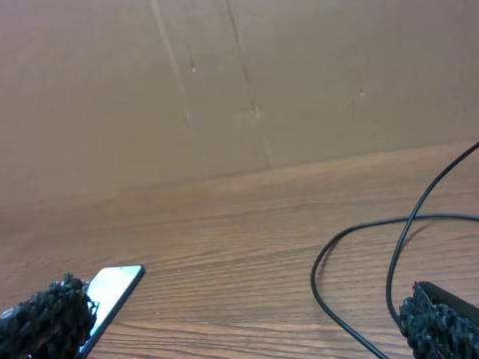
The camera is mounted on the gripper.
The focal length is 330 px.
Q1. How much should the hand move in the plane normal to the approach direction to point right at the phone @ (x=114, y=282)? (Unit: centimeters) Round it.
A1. 19 centimeters left, 24 centimeters down

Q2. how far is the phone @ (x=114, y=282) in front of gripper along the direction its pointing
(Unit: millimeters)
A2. 262 millimeters

